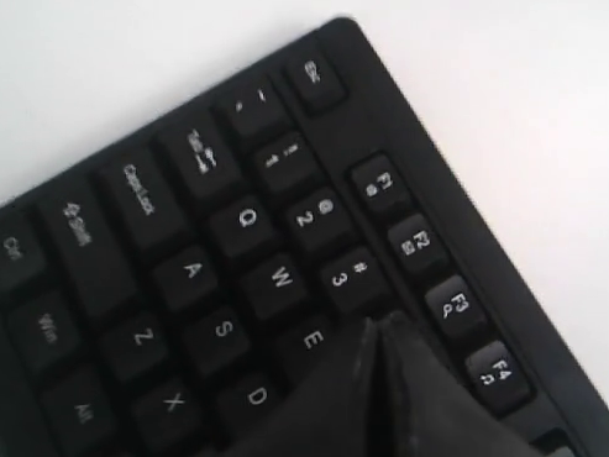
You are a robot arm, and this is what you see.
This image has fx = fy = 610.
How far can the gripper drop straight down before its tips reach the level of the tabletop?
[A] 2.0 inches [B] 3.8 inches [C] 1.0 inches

A

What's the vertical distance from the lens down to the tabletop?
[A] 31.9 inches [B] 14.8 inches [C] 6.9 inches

C

